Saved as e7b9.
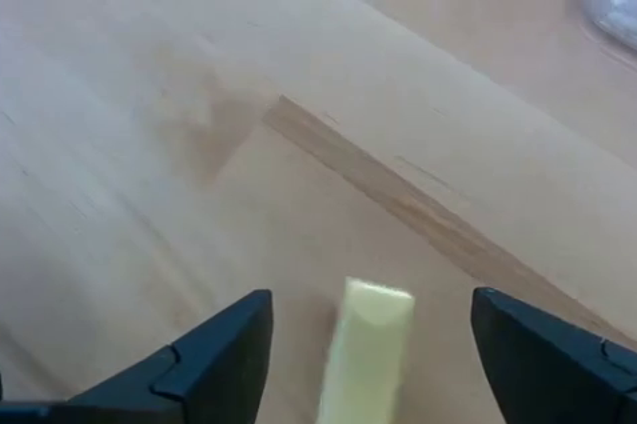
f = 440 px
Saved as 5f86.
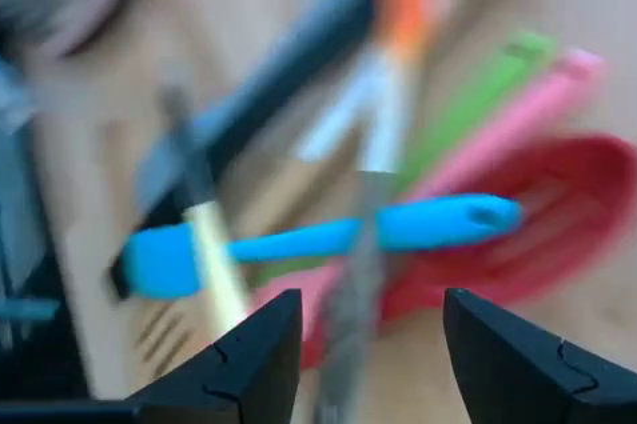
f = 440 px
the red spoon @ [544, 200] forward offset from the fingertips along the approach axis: 2 in
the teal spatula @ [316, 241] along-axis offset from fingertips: 3 in
